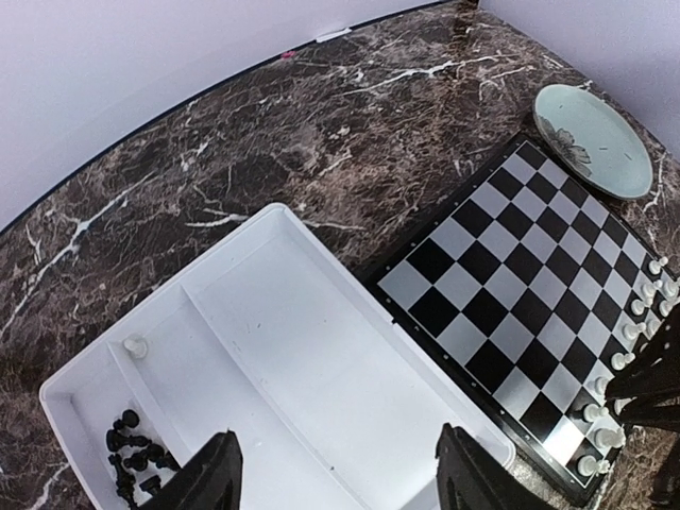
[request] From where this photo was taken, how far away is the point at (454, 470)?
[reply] 8.2 cm
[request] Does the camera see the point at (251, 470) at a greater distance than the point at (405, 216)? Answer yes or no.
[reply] No
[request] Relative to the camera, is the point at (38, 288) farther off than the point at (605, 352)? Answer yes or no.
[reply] Yes
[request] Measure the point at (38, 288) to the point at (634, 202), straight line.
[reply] 71.1 cm
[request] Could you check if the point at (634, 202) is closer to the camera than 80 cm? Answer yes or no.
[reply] Yes
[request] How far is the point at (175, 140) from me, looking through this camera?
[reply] 38.3 cm
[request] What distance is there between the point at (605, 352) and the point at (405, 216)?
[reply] 23.1 cm
